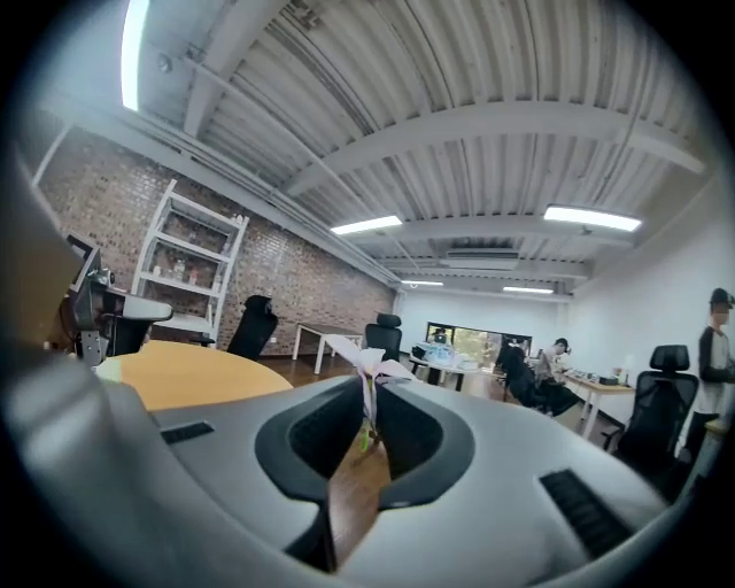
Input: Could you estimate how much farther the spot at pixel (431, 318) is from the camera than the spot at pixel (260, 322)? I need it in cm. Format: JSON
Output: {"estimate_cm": 381}
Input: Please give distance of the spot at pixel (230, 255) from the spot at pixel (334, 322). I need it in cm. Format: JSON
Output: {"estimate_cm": 262}
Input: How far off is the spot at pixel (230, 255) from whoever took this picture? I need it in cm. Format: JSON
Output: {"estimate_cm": 183}
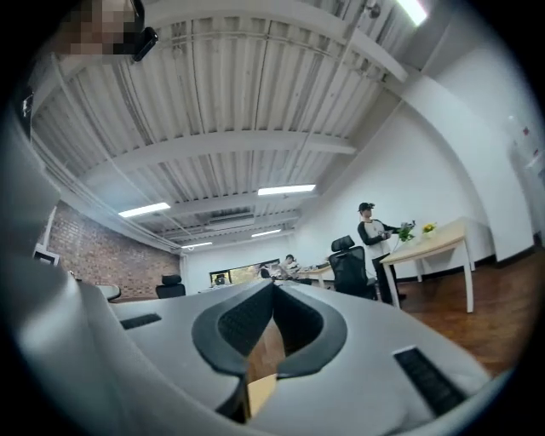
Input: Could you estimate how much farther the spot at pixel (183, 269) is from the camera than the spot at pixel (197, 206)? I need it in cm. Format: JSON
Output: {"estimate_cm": 145}
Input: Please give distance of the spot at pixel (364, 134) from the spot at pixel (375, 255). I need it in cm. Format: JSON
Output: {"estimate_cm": 210}
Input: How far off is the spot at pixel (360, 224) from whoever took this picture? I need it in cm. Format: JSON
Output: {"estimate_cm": 164}
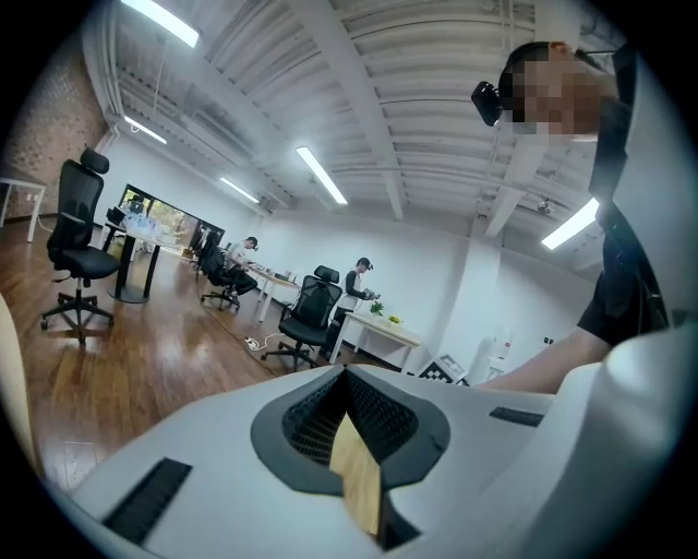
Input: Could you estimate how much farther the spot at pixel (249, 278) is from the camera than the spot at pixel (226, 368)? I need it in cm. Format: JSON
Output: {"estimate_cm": 142}
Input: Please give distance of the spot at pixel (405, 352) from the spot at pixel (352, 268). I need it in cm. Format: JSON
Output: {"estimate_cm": 183}
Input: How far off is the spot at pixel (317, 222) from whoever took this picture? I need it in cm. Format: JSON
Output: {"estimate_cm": 389}
